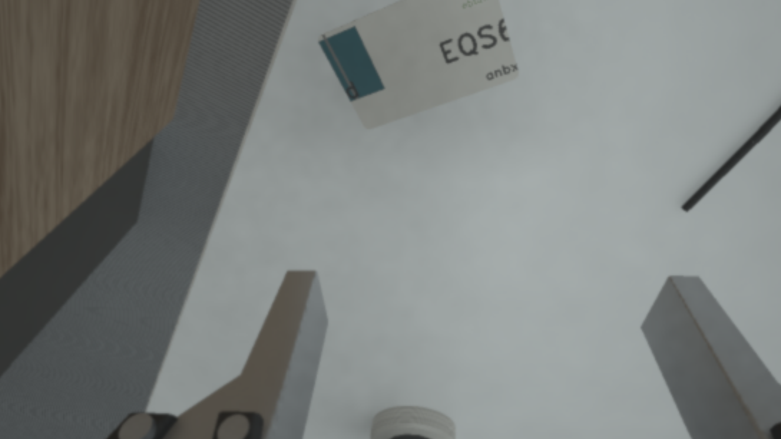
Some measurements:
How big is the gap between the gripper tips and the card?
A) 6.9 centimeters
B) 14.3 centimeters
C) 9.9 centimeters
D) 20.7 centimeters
B
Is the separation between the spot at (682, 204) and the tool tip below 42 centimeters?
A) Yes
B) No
A
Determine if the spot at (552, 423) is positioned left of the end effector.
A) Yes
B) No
B
